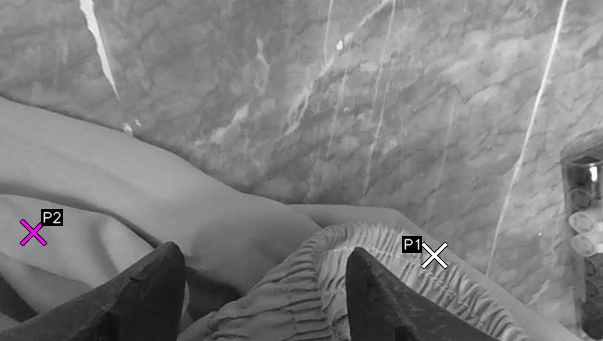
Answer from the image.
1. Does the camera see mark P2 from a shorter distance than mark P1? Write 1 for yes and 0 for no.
1
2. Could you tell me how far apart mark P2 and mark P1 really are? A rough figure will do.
around 13 centimetres
